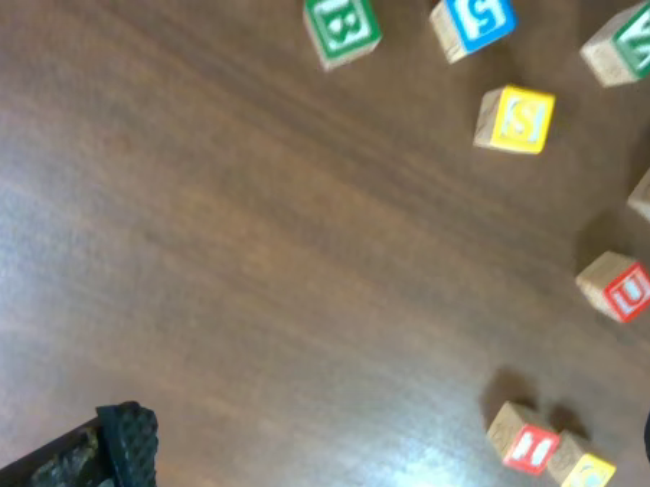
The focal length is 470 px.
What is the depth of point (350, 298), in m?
0.296
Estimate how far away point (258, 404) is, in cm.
30.5
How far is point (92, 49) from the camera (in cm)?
24.3
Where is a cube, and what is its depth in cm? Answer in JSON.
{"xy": [516, 110], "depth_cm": 25.2}
